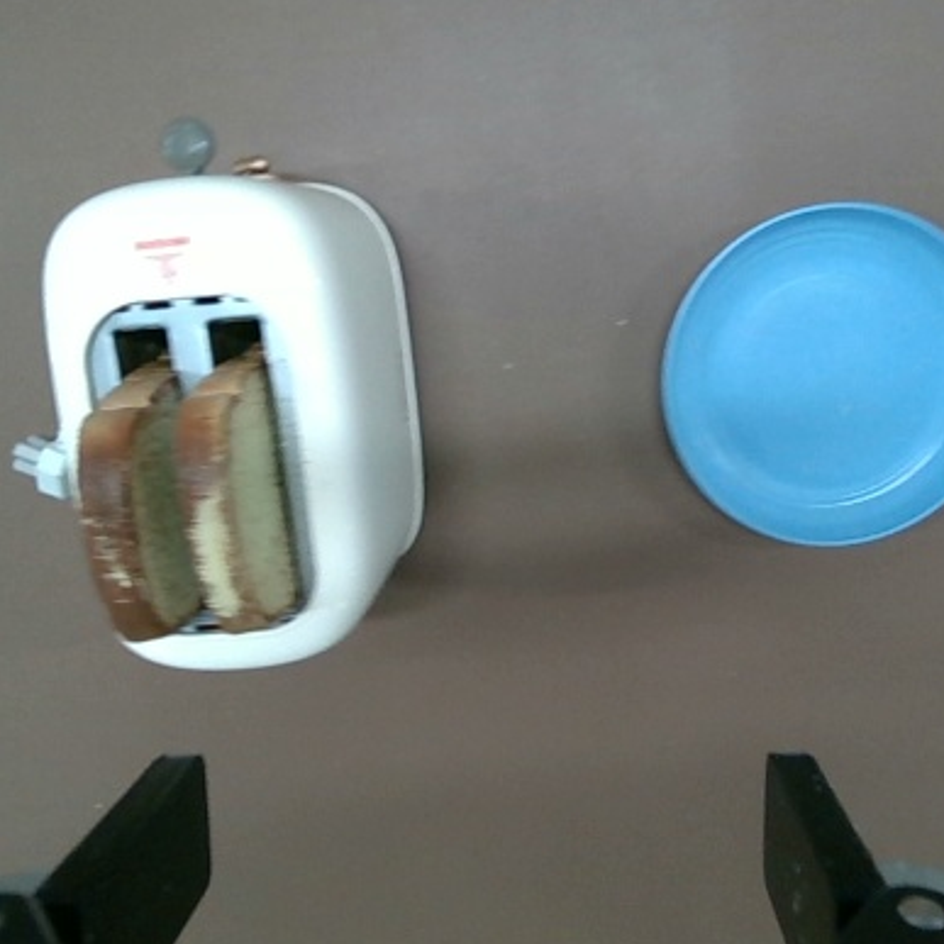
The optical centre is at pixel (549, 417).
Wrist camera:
**Question:** Determine where the bread slice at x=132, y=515 lies with respect to the gripper's fingertips, reporting x, y, z in mm with camera axes x right, y down, z forward.
**Answer:** -149, -25, 195

